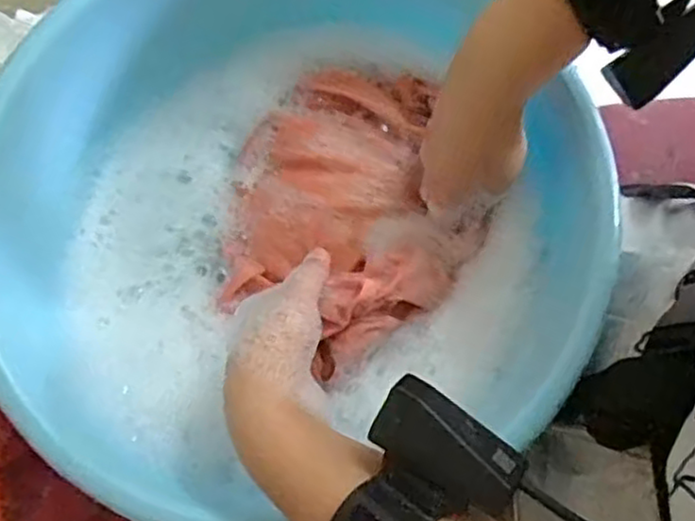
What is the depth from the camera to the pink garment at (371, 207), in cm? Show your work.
Edges: (408, 74), (228, 309)
Physical span parallel to the image plane ~ 19.9 cm
Apparent span = sqrt((408 - 228)**2 + (309 - 74)**2) = 296 px
Focal length ~ 700 px
Distance from the camera = focal length * physical span / apparent span = 700 * 19.9 / 296 = 47.1 cm
